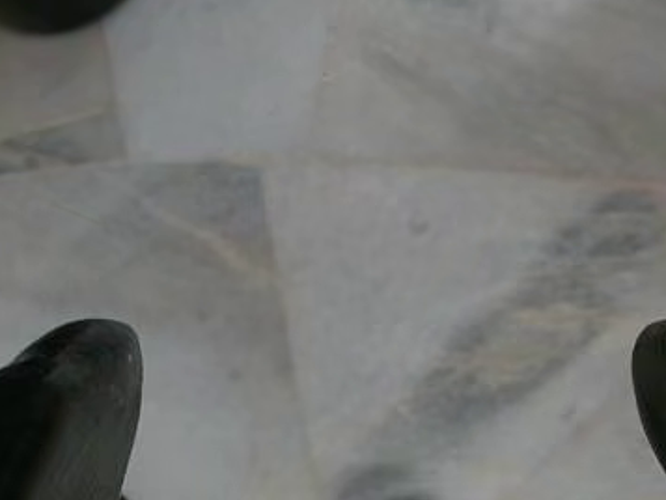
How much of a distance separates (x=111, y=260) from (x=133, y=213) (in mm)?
50

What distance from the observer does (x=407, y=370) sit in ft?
2.151

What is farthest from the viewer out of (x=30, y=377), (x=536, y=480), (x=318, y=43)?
(x=318, y=43)

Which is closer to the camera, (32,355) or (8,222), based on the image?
(32,355)

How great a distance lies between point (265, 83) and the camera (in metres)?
0.726

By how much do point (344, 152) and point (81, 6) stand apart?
297 mm

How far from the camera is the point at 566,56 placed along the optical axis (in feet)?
2.300

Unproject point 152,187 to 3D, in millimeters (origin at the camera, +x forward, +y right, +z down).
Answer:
(720, -176, -60)

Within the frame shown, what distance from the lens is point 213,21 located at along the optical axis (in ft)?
2.448

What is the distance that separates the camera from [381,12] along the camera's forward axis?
726 millimetres

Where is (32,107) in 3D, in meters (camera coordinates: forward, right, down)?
(0.764, -0.310, -0.146)

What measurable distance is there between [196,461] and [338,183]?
28.1cm

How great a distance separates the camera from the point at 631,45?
27.52 inches

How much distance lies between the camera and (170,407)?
0.674 metres

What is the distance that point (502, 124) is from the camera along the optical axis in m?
0.693

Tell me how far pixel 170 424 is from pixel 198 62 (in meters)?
0.347

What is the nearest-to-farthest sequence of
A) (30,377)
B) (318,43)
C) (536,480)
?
(30,377) → (536,480) → (318,43)

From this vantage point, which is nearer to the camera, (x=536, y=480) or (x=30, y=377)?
(x=30, y=377)

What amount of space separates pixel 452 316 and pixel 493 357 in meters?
0.049

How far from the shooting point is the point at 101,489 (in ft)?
0.274

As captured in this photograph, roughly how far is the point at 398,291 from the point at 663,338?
1.887 feet

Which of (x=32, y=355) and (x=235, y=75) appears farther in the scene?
(x=235, y=75)

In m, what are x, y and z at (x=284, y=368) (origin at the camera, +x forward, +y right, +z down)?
(0.668, -0.045, 0.106)
